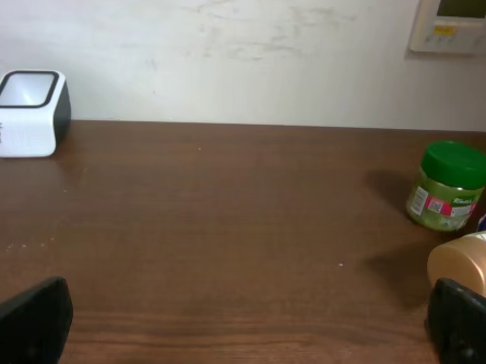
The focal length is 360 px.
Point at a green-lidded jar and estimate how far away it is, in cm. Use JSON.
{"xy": [448, 186], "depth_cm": 36.0}
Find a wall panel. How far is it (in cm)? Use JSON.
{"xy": [473, 11], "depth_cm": 55.5}
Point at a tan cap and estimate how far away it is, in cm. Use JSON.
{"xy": [472, 268], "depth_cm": 23.9}
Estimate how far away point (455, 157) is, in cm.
36.5
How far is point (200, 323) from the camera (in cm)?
27.6
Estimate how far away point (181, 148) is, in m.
0.532
